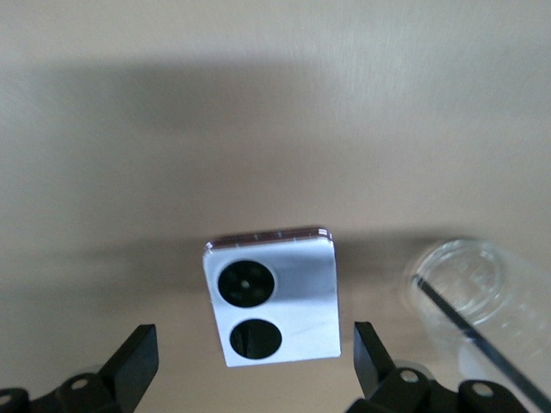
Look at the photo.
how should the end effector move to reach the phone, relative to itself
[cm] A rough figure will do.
1 cm right / 2 cm up / 3 cm forward
